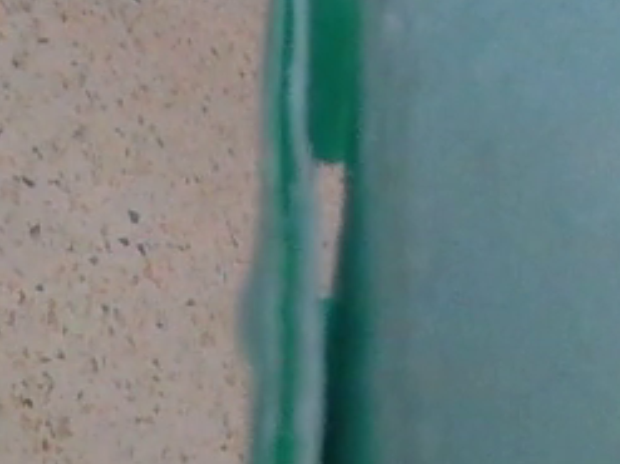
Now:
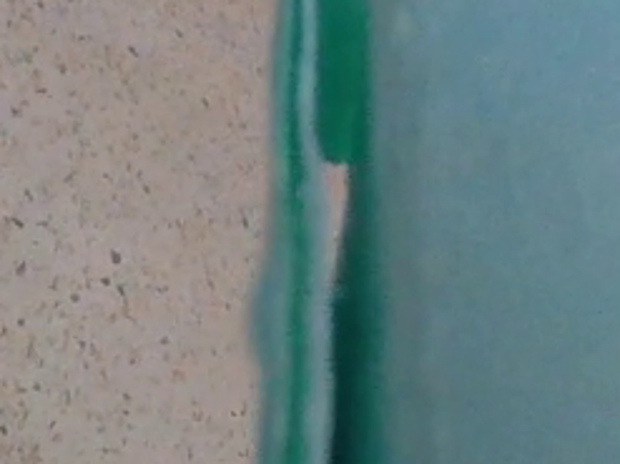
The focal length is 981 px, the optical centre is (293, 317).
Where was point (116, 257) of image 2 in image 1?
[134, 215]
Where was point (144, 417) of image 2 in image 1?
[175, 383]
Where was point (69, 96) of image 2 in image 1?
[72, 46]
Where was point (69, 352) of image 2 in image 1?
[92, 317]
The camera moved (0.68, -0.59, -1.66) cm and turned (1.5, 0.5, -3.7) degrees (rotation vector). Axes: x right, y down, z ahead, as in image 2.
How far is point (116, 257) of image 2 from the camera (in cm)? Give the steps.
Same point in image 1: (134, 215)
Lens distortion: small
Without the rotation = (134, 215) rotated by (-1.5, -0.5, 3.7) degrees = (132, 230)
Disparity in y = 230 - 257 = -27 px
Pixels from centre = 230 - 317 = -87 px
Depth = (focal length * move down - pixels from centre * move ahead) / disparity = (981 * (-0.59) - (-87) * (-1.66)) / (-27) = (-578.79 - 144.42) / (-27) = -723.21 / (-27) = 26.8 cm
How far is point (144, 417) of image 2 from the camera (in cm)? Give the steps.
Same point in image 1: (175, 383)
Lens distortion: small
Without the rotation = (175, 383) rotated by (-1.5, -0.5, 3.7) degrees = (161, 401)
Disparity in x = 161 - 144 = 17 px
Pixels from centre = 161 - 293 = -132 px
Depth = (focal length * move right - pixels from centre * move ahead) / disparity = (981 * 0.68 - (-132) * (-1.66)) / 17 = (667.08 - 219.12) / 17 = 447.96 / 17 = 26.4 cm
